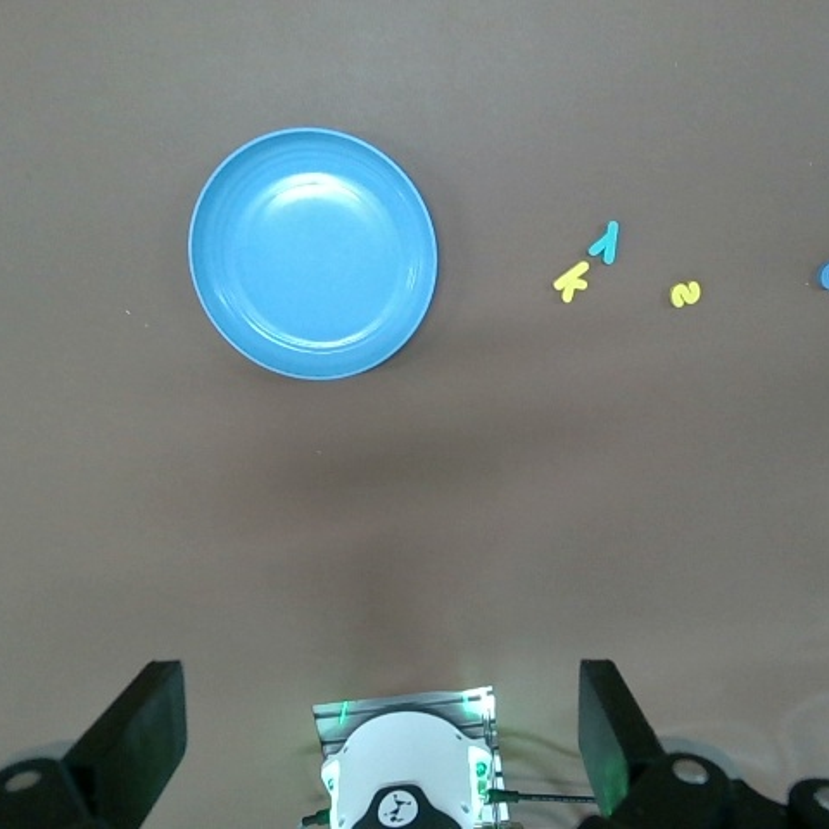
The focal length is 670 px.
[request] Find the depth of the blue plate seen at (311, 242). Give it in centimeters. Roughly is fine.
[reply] Roughly 55 centimeters.
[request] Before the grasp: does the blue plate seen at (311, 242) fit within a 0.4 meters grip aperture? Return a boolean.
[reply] True
